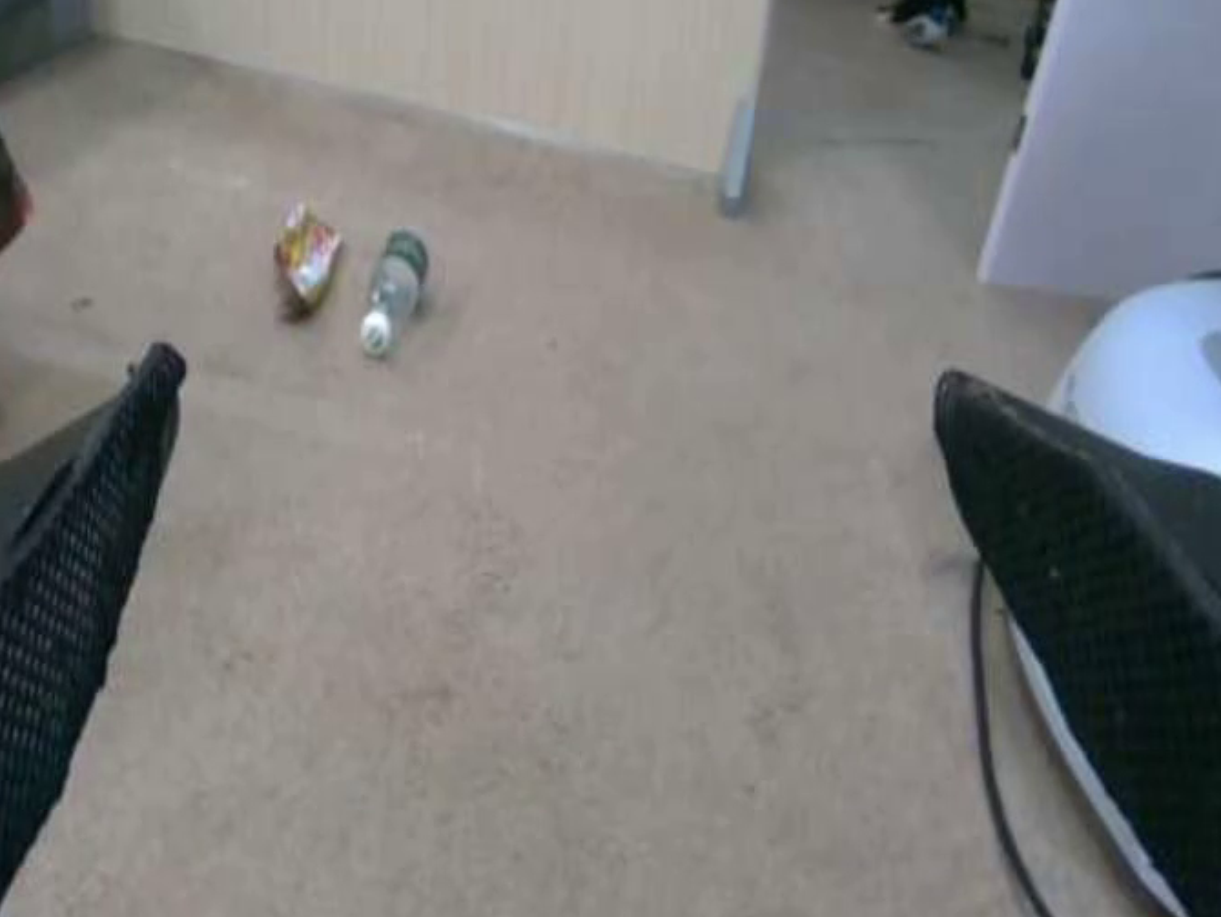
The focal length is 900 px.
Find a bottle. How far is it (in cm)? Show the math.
Position in the image: (398, 281)
Edges: (376, 356), (412, 231)
Size in pixels = √((412 − 376)² + (356 − 231)²) = 130 px
Real size ≈ 15.0 cm
Distance = focal length × real size / size in pixels = 900 × 15.0 / 130 = 103.8 cm
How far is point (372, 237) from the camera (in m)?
1.244
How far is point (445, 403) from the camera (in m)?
0.963
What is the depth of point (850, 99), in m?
2.127
